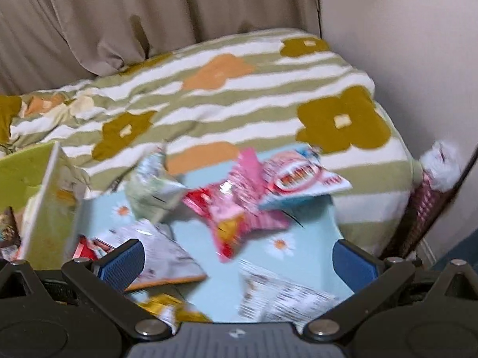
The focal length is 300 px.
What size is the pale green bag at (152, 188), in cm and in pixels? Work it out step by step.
Real size ≈ 8.7 cm
Opposite edges: (137, 163), (168, 214)
Apparent size = √((168 − 137)² + (214 − 163)²) = 60 px
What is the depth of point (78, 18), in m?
1.103
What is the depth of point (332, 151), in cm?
71.3
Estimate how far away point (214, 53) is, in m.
1.145
